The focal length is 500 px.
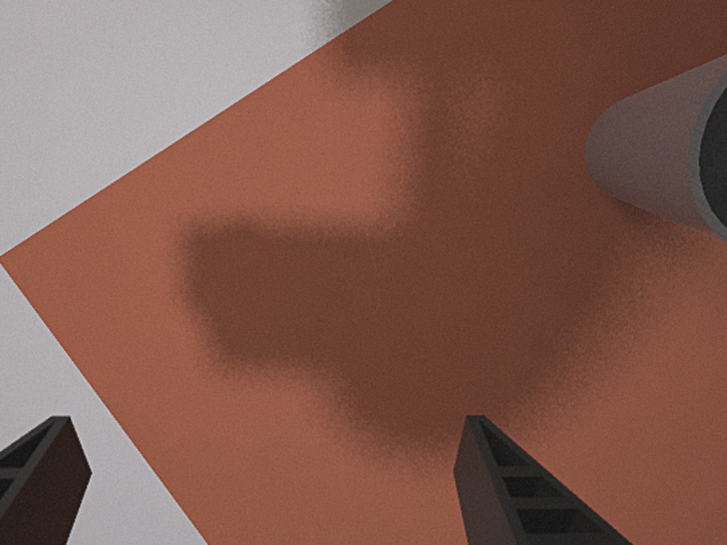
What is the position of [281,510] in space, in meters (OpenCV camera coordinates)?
(-0.047, 0.137, 0.285)

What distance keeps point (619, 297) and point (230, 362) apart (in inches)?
7.92

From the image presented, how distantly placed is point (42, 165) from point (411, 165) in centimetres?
18.2

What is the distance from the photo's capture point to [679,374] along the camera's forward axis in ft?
0.89

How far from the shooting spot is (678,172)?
0.16 metres

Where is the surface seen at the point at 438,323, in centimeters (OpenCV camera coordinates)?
(3.8, 2.6, 26.1)

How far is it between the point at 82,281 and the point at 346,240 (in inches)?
5.49

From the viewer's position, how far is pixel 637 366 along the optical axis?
26.9 cm

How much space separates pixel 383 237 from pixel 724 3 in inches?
7.04

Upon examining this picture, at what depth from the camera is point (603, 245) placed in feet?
0.83

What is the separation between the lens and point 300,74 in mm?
232

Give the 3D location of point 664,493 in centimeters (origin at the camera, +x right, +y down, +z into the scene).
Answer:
(16.3, 12.1, 28.6)

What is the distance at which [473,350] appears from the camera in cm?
26.5

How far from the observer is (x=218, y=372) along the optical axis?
0.869ft

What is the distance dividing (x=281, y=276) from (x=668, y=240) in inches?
7.47

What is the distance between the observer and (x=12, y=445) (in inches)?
3.40

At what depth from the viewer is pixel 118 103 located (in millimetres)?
233
